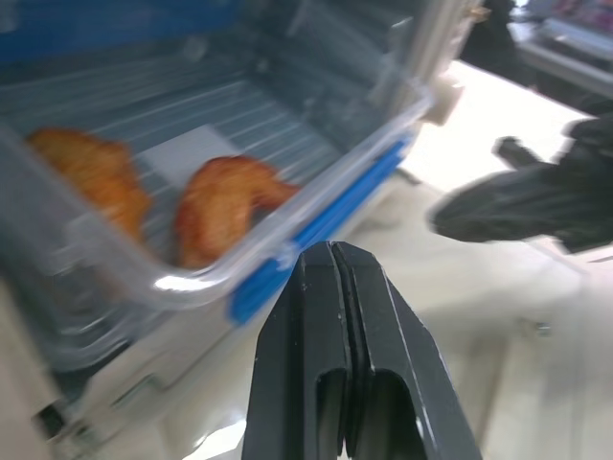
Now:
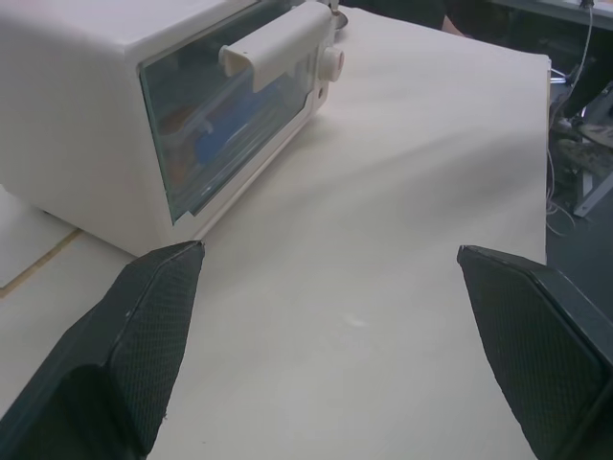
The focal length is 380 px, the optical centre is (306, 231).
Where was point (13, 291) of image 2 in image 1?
out of view
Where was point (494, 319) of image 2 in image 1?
on the gripper
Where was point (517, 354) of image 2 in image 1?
on the gripper
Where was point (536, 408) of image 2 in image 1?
on the gripper
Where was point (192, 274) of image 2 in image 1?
on the gripper
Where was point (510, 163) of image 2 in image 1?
out of view
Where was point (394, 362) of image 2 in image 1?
out of view
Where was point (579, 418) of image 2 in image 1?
on the gripper
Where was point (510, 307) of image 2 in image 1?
on the gripper
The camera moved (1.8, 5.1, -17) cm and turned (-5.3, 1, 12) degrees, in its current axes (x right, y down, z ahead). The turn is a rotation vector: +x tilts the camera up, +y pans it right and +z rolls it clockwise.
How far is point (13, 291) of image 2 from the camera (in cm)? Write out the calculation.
Match in image 1: out of view, so can't triangulate
Depth: about 28.9 cm
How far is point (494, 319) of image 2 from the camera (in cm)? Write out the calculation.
Match in image 1: it moves with the camera, so can't triangulate
Depth: about 8.4 cm
